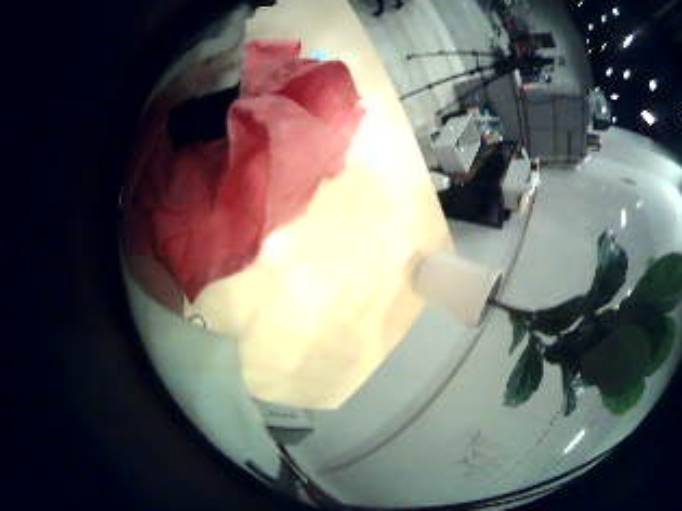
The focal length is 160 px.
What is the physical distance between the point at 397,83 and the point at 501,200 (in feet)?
3.966

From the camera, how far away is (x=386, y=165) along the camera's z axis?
0.285m

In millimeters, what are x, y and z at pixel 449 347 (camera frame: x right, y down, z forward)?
(521, 537, 703)

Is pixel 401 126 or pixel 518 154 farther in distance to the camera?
pixel 518 154

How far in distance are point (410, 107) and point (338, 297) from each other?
4.759ft

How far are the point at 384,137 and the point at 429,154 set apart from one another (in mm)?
1064

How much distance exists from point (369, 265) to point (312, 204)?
172 mm

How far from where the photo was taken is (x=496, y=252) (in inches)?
29.52

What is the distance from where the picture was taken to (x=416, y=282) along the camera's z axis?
0.427 m

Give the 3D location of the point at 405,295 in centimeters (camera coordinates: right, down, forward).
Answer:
(17.8, 12.2, 44.7)

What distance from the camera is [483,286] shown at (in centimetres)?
26.2

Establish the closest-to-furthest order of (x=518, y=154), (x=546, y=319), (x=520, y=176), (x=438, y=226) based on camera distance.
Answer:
(x=546, y=319) → (x=438, y=226) → (x=520, y=176) → (x=518, y=154)

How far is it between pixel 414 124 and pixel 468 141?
0.509m

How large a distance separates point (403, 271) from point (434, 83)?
45.40 inches

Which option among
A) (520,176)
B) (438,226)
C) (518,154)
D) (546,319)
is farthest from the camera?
(518,154)

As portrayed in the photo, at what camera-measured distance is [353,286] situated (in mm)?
361

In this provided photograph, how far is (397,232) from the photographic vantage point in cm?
35.7

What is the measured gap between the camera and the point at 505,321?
1.756 feet

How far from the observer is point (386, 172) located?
0.953ft

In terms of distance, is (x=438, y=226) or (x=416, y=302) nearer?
(x=438, y=226)

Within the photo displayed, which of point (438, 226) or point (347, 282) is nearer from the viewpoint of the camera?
point (347, 282)

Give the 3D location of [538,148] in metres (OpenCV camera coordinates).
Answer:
(1.803, -1.018, 0.521)

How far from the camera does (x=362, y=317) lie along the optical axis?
0.404 metres
